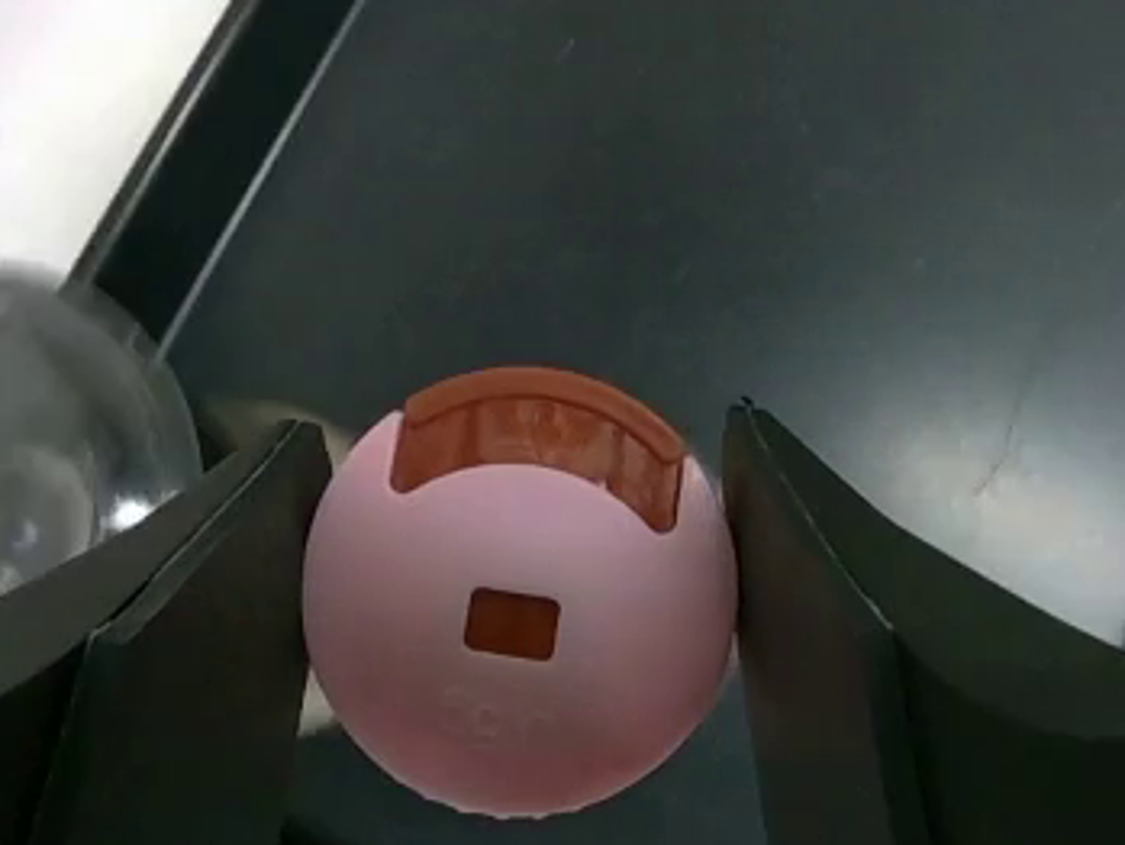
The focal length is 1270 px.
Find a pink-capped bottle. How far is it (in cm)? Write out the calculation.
Location: (517, 630)
Edges: (520, 369), (520, 814)
Apparent size = 814 - 369 = 445 px
Actual size ~ 4.5 cm
Depth = focal length * actual size / apparent size = 1270 * 4.5 / 445 = 12.8 cm
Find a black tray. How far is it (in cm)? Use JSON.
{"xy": [984, 49], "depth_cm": 28.3}
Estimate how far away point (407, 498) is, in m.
0.13
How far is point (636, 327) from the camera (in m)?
0.27
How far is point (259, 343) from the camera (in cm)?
28.2
